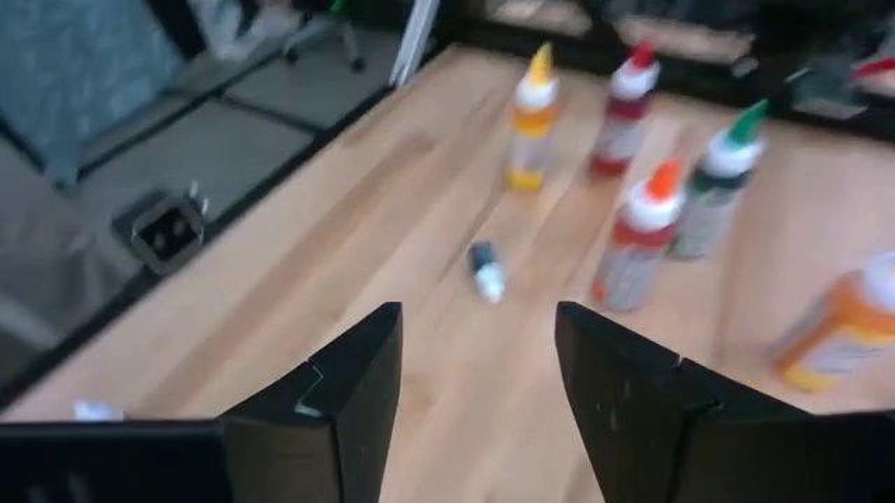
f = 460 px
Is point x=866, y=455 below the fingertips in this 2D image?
Yes.

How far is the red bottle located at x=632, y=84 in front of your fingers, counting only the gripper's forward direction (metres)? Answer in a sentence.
The axial distance from the jaws to the red bottle located at x=632, y=84 is 0.279m.

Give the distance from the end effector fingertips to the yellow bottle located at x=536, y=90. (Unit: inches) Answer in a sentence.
The distance from the fingertips to the yellow bottle located at x=536, y=90 is 10.8in.

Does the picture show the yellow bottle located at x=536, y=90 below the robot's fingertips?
No.

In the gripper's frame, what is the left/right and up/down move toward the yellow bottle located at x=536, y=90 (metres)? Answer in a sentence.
The sideways and vertical offset from the gripper's axis to the yellow bottle located at x=536, y=90 is 0.057m right and 0.047m up.

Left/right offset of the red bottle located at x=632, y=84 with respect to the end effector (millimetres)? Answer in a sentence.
Measured left/right from the fingertips, the red bottle located at x=632, y=84 sits 135mm right.

